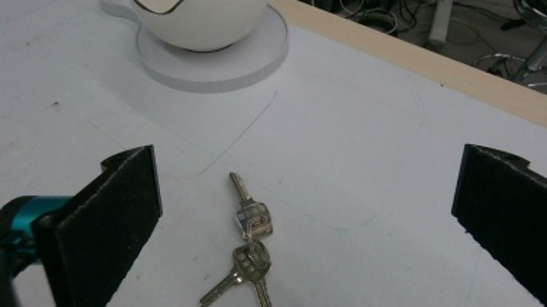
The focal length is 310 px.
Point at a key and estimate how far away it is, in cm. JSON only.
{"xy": [253, 217], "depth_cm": 22.1}
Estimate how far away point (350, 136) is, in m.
0.276
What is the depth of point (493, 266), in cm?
21.3
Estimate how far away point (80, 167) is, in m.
0.252
